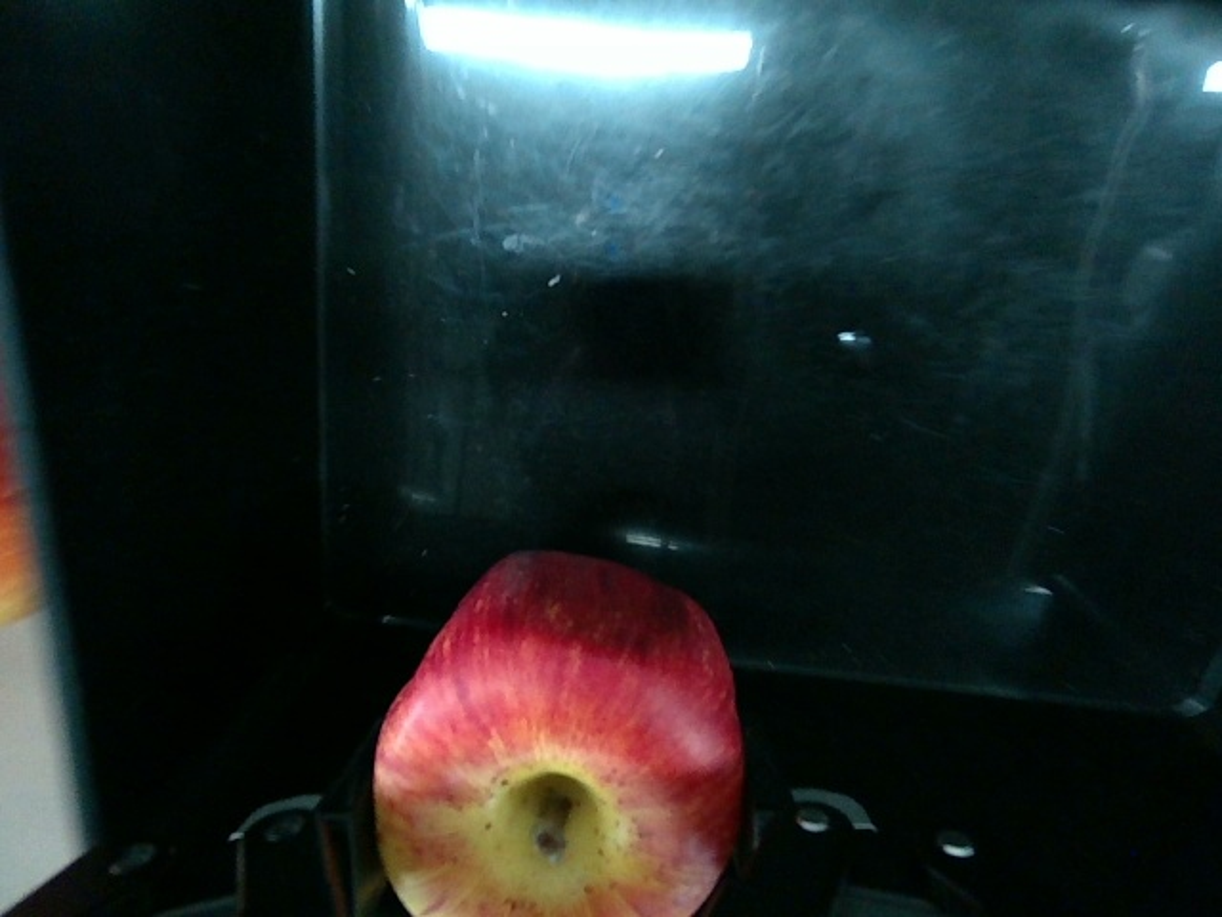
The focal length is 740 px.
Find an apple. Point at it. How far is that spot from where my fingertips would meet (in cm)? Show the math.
Where the fingertips would meet: at (570, 746), depth ≈ 16.4 cm
Apple: at (558, 763), depth ≈ 11.7 cm
Ahead = object depth - fingertip depth = 11.7 - 16.4 = -4.7 cm
Right of the fingertips ≈ 0.1 cm
Down from the fingertips ≈ -1.5 cm
Straight-line distance = sqrt(ahead^2 + right^2 + down^2) = sqrt((-4.7)^2 + 0.1^2 + (-1.5)^2) = 4.9 cm
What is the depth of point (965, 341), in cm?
21.4
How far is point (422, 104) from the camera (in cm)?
19.1
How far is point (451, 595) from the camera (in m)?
0.245
